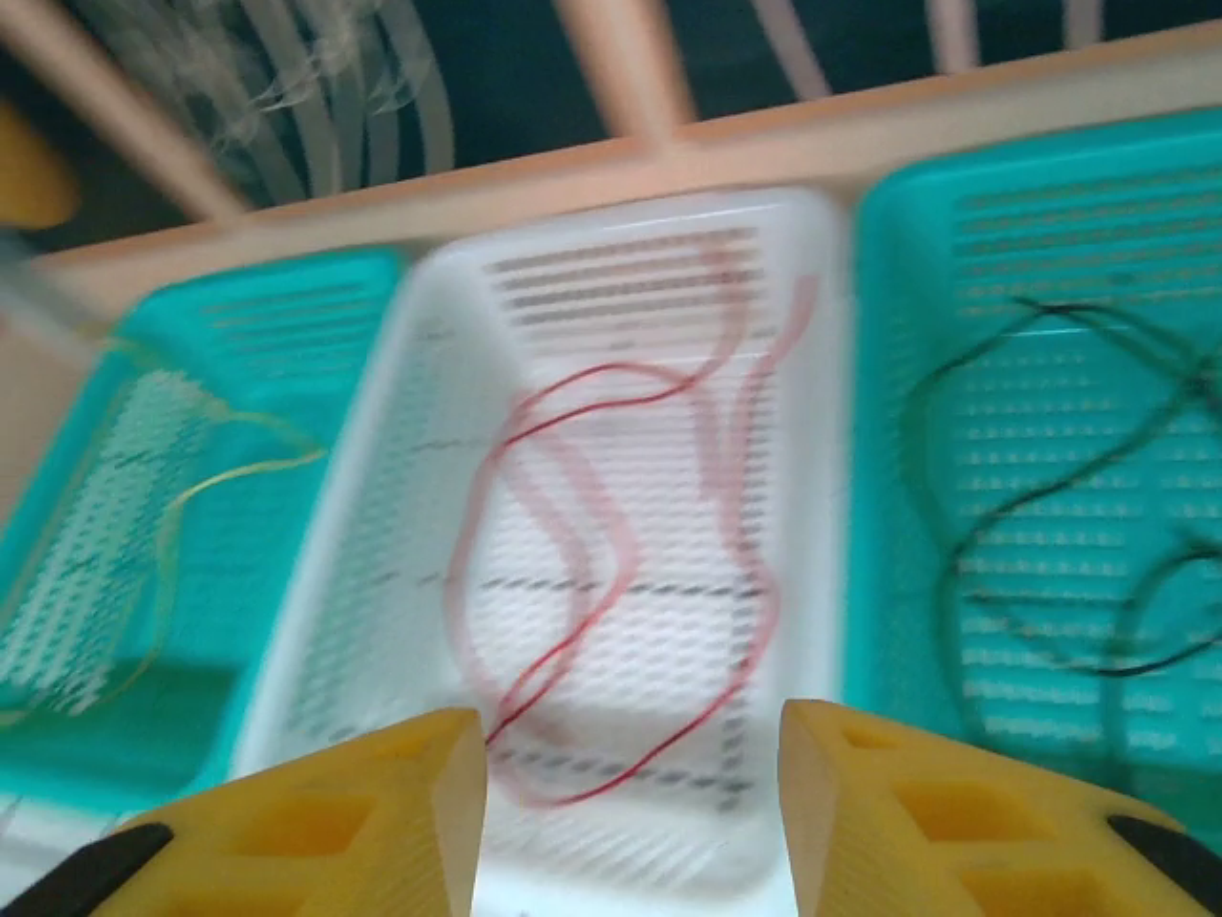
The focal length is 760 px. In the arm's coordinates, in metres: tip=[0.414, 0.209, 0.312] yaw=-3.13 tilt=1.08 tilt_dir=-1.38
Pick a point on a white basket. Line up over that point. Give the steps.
White basket: at (503, 314)
Where the gripper would land: (852, 898)
Gap right in the picture ≈ -0.156 m
Gap up in the picture ≈ 0.339 m
Picture right, in the arm's axes = (cos(yaw), sin(yaw)) = (cos(-3.13), sin(-3.13)) = (-1.000, -0.012)
Picture up, in the arm's axes = (-sin(yaw), cos(yaw)) = (0.012, -1.000)
Move = gap right * picture right + gap up * picture up = -0.156 * (-1.000, -0.012) + 0.339 * (0.012, -1.000) = (0.160, -0.337) m
Goal = tip + move = (0.414, 0.209) + (0.160, -0.337) = (0.574, -0.128) m
Length of the move = sqrt(0.160^2 + (-0.337)^2) = 0.373 m
Lined up already (within 0.02 m)? 0.373 >= 0.02, so no
